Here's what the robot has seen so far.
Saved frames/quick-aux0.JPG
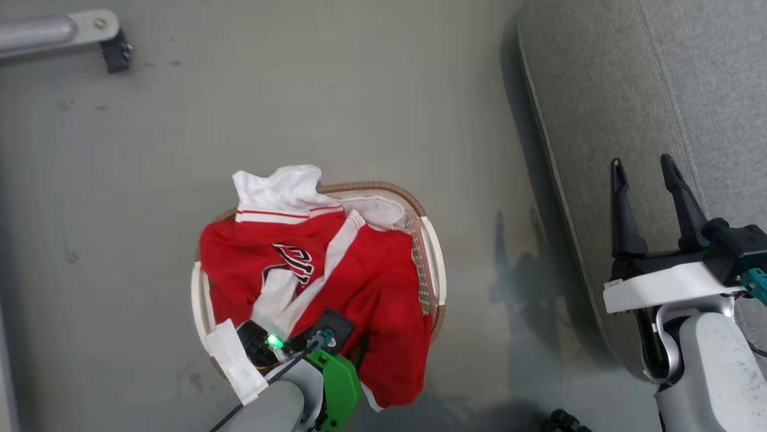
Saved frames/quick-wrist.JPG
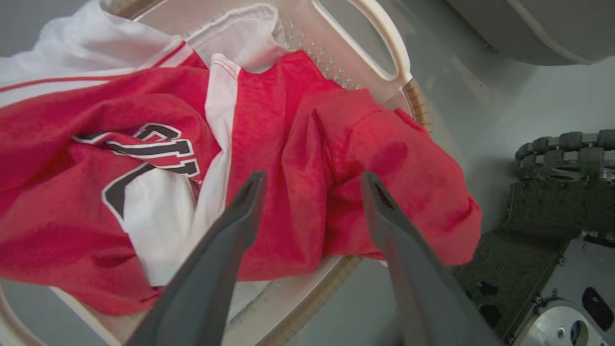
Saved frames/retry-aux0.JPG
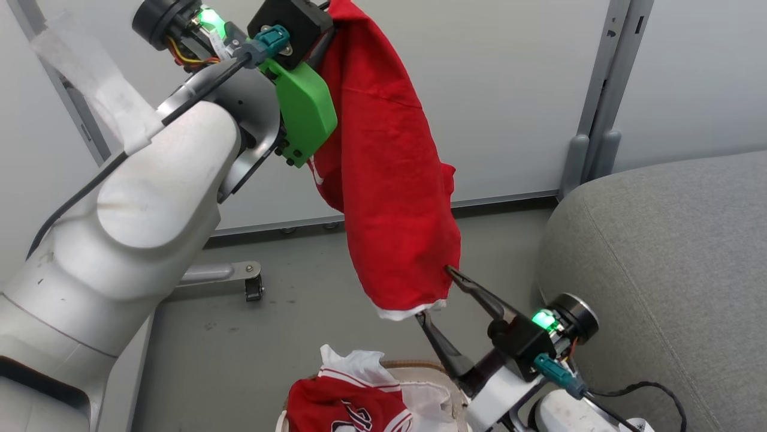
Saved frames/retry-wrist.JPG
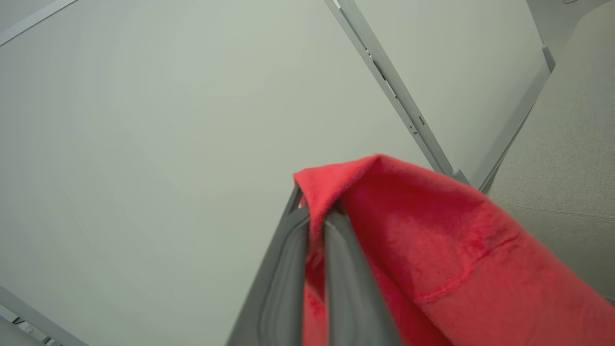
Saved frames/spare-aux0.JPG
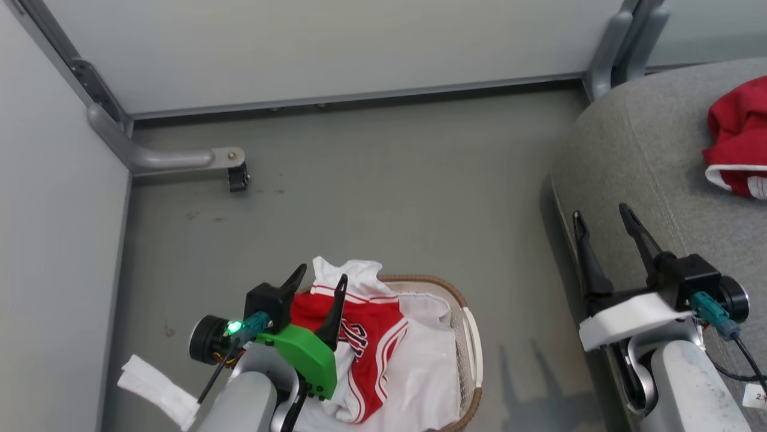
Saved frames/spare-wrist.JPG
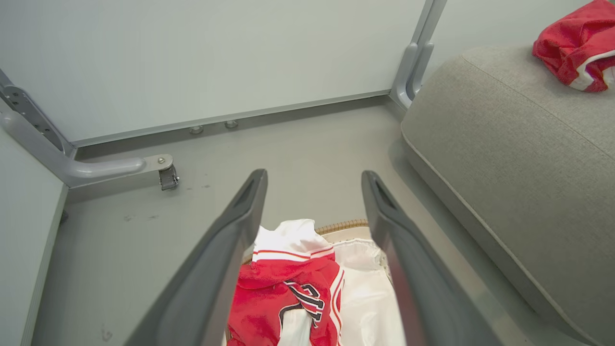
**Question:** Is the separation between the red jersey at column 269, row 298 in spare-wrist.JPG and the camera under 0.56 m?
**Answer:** yes

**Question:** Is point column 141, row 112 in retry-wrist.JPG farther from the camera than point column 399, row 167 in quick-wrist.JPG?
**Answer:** yes

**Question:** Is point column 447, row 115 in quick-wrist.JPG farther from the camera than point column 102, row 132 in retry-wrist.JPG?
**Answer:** no

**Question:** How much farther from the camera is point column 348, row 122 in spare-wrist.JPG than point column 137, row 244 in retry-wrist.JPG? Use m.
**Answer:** 0.334 m

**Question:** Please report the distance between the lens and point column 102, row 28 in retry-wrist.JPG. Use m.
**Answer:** 0.427 m

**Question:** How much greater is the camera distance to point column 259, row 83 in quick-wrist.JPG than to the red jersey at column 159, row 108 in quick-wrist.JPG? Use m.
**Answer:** 0.069 m

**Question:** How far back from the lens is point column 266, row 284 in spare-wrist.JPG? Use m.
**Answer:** 0.304 m

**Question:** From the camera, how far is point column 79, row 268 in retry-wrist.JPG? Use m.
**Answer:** 0.425 m

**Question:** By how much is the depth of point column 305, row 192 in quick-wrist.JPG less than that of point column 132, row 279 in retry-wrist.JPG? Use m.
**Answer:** 0.310 m

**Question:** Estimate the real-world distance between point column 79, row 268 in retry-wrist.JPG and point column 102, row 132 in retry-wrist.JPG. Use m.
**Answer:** 0.268 m

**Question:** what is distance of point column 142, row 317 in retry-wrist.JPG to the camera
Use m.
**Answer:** 0.480 m

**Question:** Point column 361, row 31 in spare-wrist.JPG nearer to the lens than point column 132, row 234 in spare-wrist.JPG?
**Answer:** no

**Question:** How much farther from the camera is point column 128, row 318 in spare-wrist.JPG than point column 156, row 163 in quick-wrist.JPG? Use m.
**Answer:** 0.240 m

